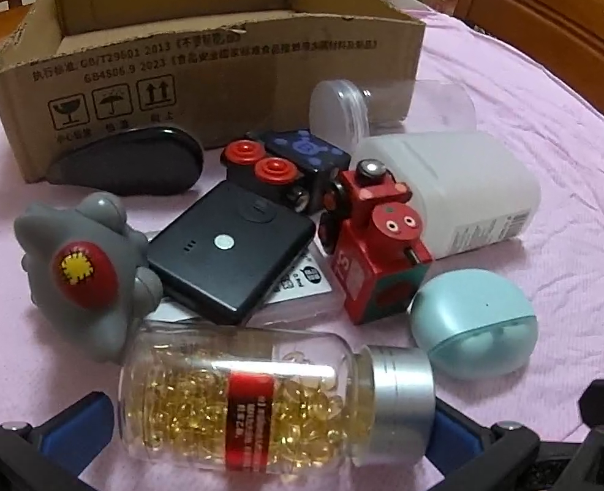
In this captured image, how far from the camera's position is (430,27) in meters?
0.476

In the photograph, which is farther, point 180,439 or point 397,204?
point 397,204

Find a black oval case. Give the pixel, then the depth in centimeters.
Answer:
(127,162), 21.5 centimeters

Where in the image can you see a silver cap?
[403,405]

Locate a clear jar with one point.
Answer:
(384, 107)

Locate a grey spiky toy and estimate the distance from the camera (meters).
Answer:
(78,270), 0.114 meters

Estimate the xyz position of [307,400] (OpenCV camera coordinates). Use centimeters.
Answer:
(0.2, 4.2, 11.9)

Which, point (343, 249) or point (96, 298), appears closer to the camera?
point (96, 298)

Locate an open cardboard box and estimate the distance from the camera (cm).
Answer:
(207, 79), 22.8 cm

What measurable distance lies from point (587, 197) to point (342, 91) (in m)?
0.190

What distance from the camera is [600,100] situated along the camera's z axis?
45.0cm

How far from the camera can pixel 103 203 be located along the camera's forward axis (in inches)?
5.26

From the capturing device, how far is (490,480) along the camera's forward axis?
0.069m

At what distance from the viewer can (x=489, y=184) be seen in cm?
20.1

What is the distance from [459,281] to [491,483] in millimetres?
118

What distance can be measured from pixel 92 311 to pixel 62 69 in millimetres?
141

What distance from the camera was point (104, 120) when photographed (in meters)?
0.221

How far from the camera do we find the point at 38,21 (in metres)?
0.279

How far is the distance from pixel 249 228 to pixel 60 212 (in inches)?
3.18

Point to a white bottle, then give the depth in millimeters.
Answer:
[445,190], 190 millimeters

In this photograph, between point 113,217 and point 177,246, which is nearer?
point 113,217

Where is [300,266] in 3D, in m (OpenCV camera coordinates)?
(-0.001, 0.009, 0.189)

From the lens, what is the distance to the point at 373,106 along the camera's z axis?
0.234 meters
